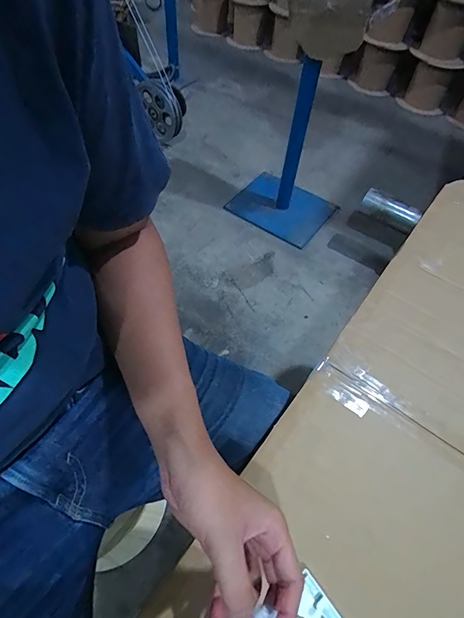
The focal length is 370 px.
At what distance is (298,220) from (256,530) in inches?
63.52

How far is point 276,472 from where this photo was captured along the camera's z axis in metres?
0.438

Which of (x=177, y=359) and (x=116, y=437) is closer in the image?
(x=177, y=359)

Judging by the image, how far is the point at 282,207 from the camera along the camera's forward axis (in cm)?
170.4

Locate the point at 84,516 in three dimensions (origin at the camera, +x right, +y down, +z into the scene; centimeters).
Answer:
(-14.7, 20.7, 36.4)

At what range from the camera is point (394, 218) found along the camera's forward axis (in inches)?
57.60

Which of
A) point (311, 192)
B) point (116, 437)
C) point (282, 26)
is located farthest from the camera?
point (282, 26)

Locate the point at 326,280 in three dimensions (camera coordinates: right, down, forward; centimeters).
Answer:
(40.7, -12.4, 157.6)

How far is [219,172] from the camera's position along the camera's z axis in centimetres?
198.2

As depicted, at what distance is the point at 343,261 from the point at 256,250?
40.2 cm

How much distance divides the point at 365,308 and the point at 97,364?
0.408 m

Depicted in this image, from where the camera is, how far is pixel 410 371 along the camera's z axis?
52.8cm

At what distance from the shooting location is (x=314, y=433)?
0.466 m

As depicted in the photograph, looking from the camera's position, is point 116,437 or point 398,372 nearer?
point 116,437

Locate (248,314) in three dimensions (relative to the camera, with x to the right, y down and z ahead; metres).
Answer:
(0.066, 0.021, 1.463)

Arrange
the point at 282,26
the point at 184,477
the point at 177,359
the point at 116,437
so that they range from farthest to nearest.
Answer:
the point at 282,26, the point at 116,437, the point at 177,359, the point at 184,477

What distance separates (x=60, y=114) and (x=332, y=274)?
4.939ft

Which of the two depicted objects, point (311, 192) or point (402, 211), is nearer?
point (402, 211)

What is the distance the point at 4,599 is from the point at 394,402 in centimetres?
47.7

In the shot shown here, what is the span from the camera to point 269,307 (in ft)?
4.820

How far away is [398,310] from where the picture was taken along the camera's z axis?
581 millimetres

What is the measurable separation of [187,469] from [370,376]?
0.326 metres

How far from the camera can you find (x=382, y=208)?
1485 millimetres
